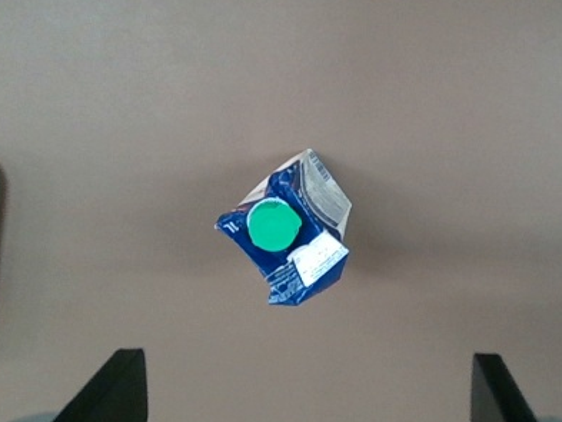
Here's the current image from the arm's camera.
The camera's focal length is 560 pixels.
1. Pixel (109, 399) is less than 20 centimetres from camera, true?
Yep.
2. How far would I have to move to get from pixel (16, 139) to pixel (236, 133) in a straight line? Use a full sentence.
distance from pixel (16, 139) to pixel (236, 133) is roughly 21.8 centimetres
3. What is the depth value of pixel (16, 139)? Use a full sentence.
Pixel (16, 139) lies at roughly 57.6 centimetres from the camera.
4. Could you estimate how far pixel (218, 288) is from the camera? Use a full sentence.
From the lens, pixel (218, 288) is about 57.9 centimetres away.
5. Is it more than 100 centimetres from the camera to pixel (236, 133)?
Nope.
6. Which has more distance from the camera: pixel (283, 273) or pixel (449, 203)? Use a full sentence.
When pixel (449, 203) and pixel (283, 273) are compared by camera distance, the farther is pixel (449, 203).
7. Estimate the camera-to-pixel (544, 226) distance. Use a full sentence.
Relative to the camera, pixel (544, 226) sits at a depth of 52.8 centimetres.
